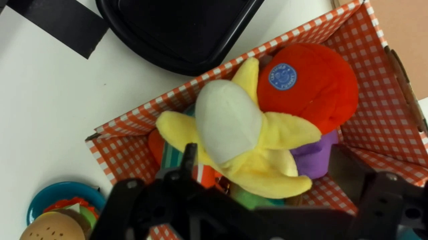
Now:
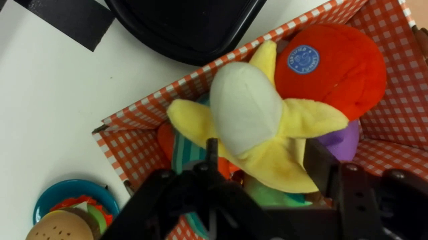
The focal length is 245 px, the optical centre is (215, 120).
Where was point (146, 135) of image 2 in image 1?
[137, 141]
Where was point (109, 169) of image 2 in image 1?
[101, 174]
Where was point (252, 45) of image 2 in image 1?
[236, 61]
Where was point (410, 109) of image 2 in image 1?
[384, 121]
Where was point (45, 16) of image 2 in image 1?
[41, 24]
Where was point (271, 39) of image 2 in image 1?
[254, 56]
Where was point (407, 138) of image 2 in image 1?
[382, 148]
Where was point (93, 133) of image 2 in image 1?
[86, 141]
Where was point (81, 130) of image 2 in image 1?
[75, 134]
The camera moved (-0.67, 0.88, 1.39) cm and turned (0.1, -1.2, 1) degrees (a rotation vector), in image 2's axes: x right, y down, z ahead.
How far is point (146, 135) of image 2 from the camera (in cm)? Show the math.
Same point in image 1: (137, 141)
Lens distortion: small
With the camera's turn undone = (137, 141) rotated by (-0.1, 1.2, -1) degrees = (143, 143)
Parallax in y = 143 − 135 = 8 px, too small to triangulate
Estimated depth ≈ 24.4 cm
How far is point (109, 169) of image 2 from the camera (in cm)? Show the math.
Same point in image 1: (101, 174)
Lens distortion: small
With the camera's turn undone = (101, 174) rotated by (-0.1, 1.2, -1) degrees = (108, 176)
Parallax in y = 176 − 169 = 7 px, too small to triangulate
Estimated depth ≈ 28.9 cm
